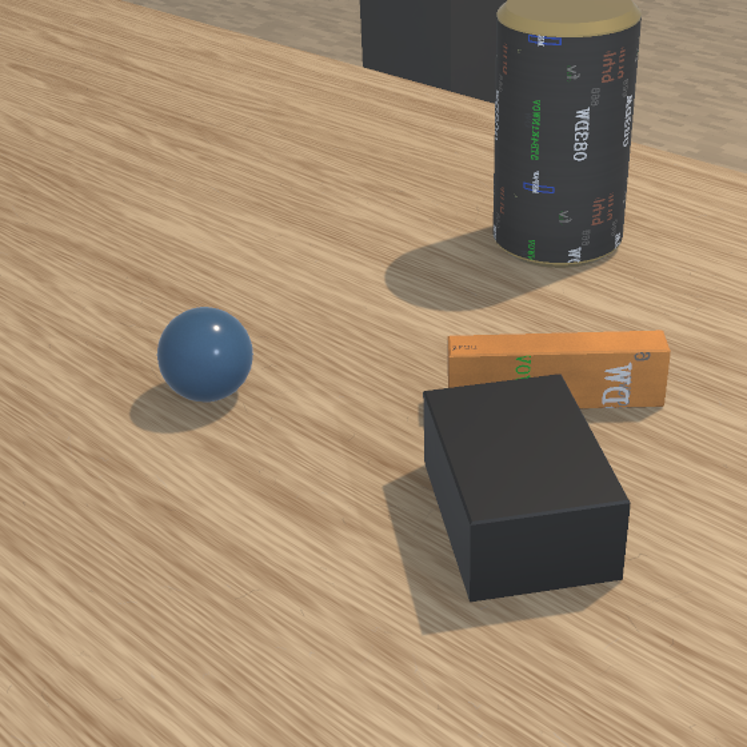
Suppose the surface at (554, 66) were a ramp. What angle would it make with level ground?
90 deg
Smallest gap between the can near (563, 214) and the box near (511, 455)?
14.3 centimeters
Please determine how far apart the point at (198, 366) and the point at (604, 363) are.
16.3 centimeters
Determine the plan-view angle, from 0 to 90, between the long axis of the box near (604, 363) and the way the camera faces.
88 deg
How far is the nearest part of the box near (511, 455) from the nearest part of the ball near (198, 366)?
8.5 centimeters
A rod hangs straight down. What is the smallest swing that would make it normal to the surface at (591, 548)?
90 deg
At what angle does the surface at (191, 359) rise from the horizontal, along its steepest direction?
63 deg
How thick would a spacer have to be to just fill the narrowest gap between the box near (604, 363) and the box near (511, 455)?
2.5 centimeters
